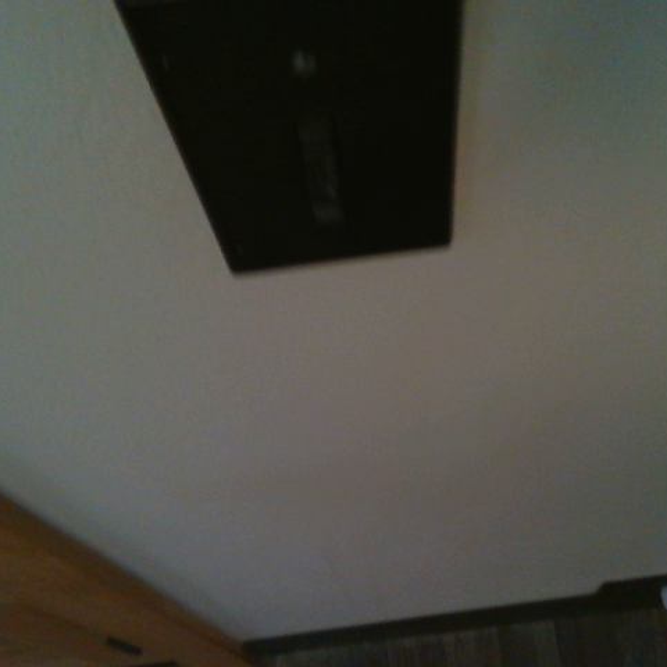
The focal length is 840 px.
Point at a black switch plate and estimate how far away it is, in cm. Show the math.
Position in the image: (309, 110)
Edges: (174, 136), (455, 136)
Span in the image = 455 - 174 = 281 px
True span ≈ 6.7 cm
Depth = focal length · true span / span in the image = 840 · 6.7 / 281 = 20.0 cm
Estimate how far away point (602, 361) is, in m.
0.344
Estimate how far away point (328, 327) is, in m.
0.296
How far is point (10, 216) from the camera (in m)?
0.229
